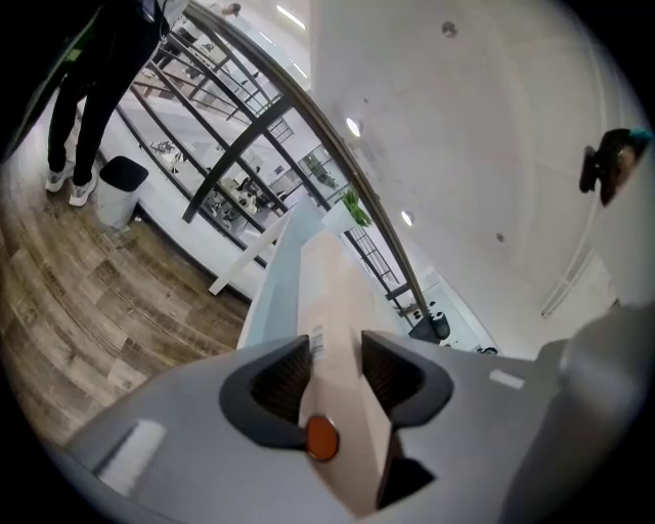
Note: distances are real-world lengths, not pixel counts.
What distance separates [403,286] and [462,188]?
10.516 ft

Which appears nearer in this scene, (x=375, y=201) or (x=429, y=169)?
(x=375, y=201)

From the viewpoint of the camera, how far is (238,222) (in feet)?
12.387

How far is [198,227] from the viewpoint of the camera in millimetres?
744

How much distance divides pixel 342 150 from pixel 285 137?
20.563ft

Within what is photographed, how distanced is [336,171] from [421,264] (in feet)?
16.392

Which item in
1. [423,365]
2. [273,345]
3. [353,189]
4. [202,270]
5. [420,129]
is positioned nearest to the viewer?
[423,365]

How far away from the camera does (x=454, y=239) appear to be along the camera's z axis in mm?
3588

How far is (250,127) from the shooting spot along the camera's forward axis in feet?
1.599

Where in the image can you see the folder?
[337,298]

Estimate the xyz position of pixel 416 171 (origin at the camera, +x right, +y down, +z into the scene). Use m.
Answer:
(2.304, -2.428, 3.518)

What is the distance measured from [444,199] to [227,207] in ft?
18.539

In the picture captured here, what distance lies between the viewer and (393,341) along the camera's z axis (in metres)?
0.090

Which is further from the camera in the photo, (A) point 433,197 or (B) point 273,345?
(A) point 433,197

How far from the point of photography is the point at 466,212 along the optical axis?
111.14 inches

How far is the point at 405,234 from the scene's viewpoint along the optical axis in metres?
5.657

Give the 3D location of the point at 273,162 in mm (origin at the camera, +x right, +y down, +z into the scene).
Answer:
(-2215, -3857, 5211)

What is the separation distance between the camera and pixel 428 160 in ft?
9.533
